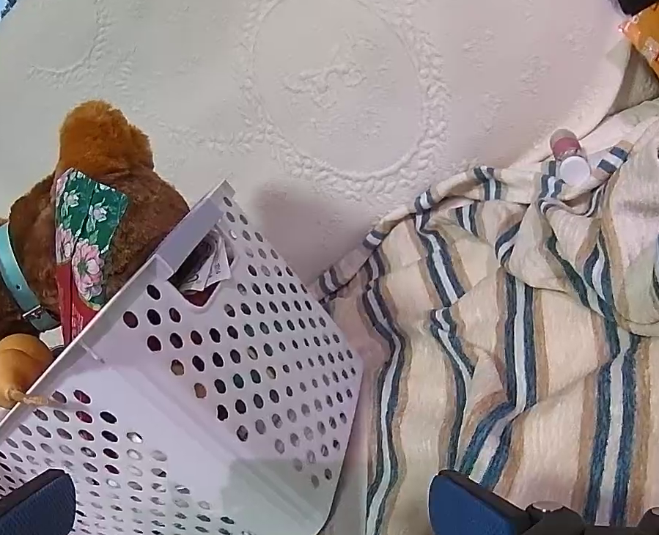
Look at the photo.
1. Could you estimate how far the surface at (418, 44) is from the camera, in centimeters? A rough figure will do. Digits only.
42
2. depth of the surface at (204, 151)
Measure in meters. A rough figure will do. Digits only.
0.50
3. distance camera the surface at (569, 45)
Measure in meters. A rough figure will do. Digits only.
0.38
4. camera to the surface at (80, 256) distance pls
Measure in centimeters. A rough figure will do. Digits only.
23
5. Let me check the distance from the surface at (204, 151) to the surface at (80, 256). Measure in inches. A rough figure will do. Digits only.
11
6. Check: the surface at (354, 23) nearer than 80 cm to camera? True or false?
True.
